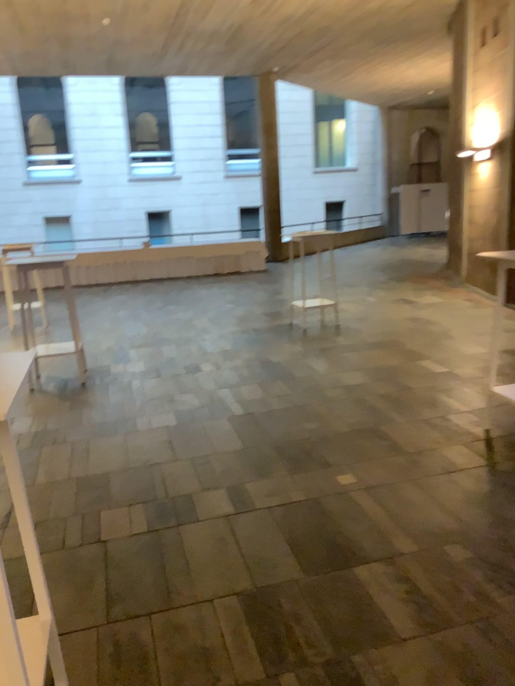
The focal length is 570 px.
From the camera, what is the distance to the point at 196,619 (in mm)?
2197

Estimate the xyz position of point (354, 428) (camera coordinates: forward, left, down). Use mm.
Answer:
(3898, -670, 641)

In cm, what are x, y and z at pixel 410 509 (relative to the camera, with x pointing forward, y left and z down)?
(288, -78, 88)

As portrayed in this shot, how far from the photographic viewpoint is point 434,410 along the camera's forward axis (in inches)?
162

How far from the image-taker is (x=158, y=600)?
2311 mm

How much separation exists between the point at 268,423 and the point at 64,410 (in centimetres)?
165

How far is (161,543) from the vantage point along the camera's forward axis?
8.81 feet

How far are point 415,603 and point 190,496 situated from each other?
1355 millimetres

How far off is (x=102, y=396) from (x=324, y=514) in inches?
98.9

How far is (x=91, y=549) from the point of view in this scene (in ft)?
8.71

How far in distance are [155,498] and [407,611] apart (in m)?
1.48

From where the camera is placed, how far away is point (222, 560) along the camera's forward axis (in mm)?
2547

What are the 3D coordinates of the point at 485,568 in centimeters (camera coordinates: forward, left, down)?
(240, -97, 98)

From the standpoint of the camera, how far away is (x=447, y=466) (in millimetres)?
3293

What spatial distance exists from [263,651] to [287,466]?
4.72 ft

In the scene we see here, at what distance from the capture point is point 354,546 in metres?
2.60

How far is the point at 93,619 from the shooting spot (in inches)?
87.3
